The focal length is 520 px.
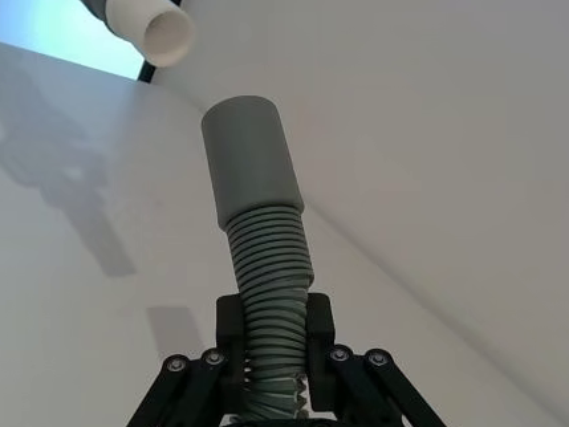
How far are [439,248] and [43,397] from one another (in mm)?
359

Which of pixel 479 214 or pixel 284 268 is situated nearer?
pixel 284 268

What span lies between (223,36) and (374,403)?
61.5cm

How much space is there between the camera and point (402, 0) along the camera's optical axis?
0.492 m

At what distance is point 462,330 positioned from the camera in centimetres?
43.9

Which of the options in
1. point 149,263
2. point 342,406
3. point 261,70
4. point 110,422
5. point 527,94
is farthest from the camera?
point 261,70

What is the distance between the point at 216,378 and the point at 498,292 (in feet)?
1.156

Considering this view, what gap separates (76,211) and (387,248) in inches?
11.57

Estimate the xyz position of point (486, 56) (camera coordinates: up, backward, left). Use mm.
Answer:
(128, -442, -164)

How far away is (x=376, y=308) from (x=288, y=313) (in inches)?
10.77

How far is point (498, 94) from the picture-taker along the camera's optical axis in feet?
1.433

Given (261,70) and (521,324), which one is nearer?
(521,324)

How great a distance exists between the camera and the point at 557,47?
40.4 centimetres

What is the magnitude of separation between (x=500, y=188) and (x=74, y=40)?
1.807 ft

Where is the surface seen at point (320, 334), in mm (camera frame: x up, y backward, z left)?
(-35, -148, -10)

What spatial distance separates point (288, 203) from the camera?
16.5 cm

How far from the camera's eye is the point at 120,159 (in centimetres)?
43.1

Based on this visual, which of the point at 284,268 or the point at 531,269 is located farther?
the point at 531,269

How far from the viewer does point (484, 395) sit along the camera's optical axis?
1.190ft

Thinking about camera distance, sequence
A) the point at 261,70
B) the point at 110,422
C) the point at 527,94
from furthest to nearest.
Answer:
the point at 261,70 > the point at 527,94 > the point at 110,422

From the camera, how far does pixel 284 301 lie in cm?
15.2

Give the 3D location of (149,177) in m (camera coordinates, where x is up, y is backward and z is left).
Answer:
(0.030, -0.431, 0.113)

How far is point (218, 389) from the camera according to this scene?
0.139 metres
